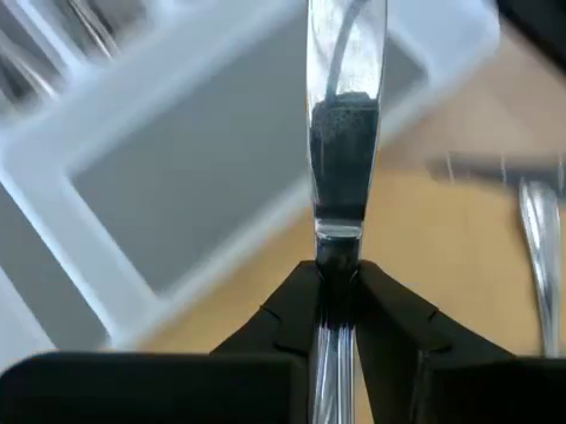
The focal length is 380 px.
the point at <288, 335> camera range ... 6.5 centimeters
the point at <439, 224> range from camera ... 20.1 centimeters
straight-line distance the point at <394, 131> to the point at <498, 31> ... 7.1 centimeters
